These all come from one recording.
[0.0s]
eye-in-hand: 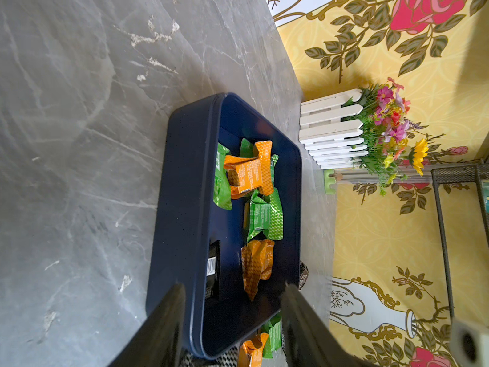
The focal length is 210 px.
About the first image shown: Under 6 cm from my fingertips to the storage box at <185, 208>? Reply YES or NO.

NO

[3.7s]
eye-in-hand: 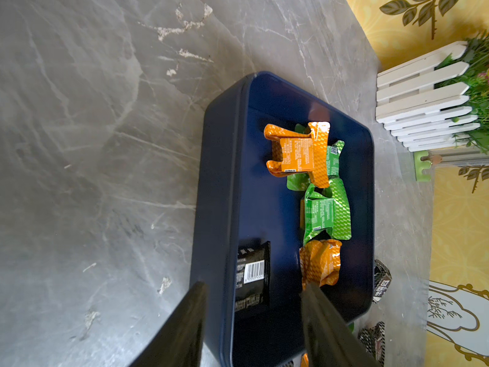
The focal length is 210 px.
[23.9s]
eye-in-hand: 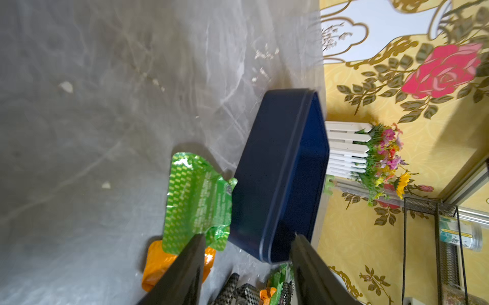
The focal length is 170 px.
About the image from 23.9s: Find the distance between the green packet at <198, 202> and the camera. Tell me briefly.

Close to 12.4 cm.

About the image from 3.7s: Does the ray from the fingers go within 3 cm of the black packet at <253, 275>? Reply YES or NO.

NO

